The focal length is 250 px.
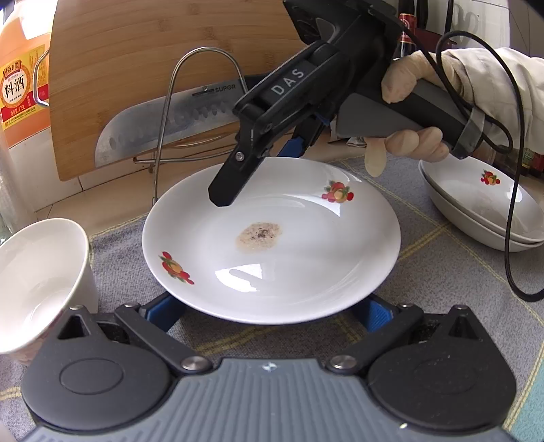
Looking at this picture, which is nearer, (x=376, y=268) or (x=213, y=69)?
(x=376, y=268)

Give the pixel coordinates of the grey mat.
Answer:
(442, 272)

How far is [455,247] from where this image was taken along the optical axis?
18.4cm

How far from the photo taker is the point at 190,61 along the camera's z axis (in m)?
0.217

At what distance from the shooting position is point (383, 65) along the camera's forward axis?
126 mm

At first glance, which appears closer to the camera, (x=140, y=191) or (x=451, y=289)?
(x=451, y=289)

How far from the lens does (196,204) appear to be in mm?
194

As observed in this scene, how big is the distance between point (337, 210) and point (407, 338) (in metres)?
0.134

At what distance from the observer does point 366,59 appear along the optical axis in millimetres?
117

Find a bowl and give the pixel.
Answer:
[37,275]

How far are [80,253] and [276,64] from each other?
28.2 cm

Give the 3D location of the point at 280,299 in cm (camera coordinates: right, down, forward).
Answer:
(0.6, 4.1, 14.4)

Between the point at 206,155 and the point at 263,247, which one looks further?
the point at 206,155

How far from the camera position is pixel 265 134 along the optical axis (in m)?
0.122

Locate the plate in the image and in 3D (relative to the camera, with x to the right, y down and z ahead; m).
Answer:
(306,265), at (0.024, 0.025, 0.164)

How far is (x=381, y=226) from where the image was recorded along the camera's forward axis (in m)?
0.160

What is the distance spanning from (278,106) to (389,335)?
0.103 meters

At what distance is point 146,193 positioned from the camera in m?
0.268

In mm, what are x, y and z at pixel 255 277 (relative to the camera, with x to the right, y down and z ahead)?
(-9, 32, 158)

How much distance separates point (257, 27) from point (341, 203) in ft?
0.788
